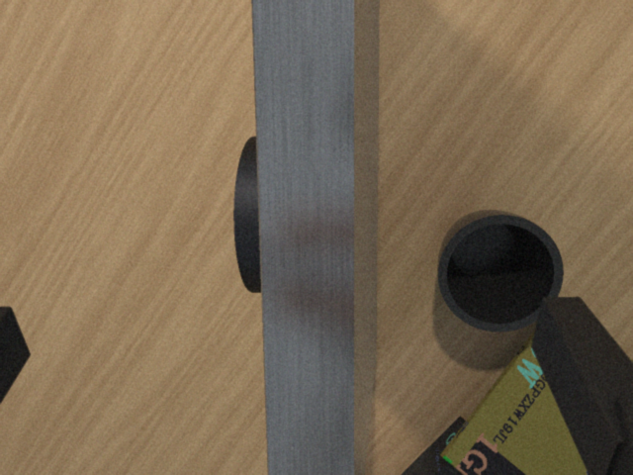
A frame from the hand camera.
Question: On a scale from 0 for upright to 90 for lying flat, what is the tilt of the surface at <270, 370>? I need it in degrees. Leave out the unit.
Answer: 88

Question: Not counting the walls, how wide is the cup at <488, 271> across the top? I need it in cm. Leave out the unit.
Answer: 4.2

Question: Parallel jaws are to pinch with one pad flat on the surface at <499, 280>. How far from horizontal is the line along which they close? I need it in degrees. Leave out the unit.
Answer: 12

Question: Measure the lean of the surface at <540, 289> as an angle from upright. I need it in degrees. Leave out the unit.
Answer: 4

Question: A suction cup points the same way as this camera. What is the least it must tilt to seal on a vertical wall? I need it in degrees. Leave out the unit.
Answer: 76

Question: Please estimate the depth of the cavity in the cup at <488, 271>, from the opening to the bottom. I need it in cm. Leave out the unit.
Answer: 4.8

